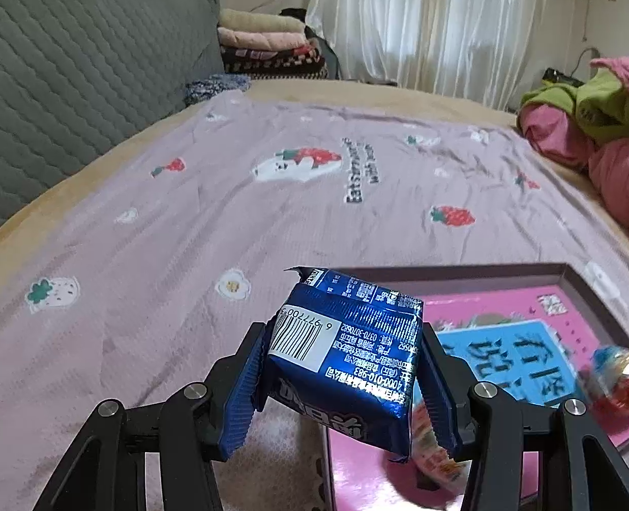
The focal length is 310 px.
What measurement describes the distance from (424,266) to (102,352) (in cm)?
30.9

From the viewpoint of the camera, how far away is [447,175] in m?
0.530

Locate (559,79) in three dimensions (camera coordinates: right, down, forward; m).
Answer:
(2.299, -1.702, 1.956)

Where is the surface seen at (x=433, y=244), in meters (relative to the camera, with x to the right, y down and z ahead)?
(0.147, -0.013, 0.368)

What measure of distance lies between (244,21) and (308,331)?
187.8cm

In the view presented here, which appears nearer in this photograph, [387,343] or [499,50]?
[387,343]

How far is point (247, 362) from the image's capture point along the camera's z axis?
0.094 meters

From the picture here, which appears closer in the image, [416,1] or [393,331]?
[393,331]

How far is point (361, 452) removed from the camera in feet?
0.572

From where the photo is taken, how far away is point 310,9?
1945 mm

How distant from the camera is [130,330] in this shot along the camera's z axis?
23.8 cm

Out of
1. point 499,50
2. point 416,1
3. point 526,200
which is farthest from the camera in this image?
point 499,50

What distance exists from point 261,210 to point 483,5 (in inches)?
115.66

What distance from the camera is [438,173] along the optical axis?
532mm

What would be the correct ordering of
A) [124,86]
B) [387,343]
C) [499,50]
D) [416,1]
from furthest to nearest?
[499,50], [416,1], [124,86], [387,343]

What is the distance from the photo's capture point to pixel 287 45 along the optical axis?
4.839 ft

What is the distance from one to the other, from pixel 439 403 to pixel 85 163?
0.799 meters

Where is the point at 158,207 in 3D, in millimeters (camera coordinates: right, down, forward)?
(-219, -65, 397)

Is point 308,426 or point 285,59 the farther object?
point 285,59

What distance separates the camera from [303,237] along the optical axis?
1.193 feet

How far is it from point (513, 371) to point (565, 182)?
664mm

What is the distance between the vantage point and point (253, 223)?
14.72 inches

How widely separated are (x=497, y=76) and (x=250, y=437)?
3.184 meters
